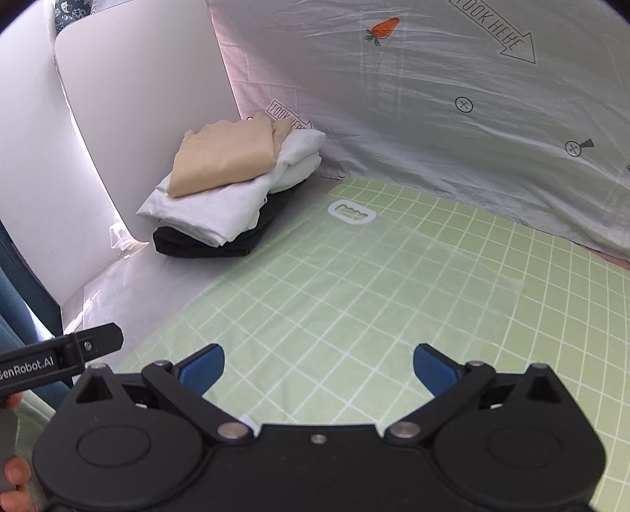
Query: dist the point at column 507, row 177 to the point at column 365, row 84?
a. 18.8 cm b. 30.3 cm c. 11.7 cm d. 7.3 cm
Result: b.
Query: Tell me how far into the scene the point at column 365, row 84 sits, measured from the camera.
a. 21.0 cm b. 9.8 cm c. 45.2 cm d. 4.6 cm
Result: c.
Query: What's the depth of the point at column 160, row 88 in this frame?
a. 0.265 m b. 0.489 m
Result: b.
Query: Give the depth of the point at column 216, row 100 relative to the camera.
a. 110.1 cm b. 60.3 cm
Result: b.
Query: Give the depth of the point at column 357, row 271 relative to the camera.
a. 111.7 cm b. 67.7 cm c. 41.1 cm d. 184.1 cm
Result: c.
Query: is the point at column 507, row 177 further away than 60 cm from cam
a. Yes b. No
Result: b.
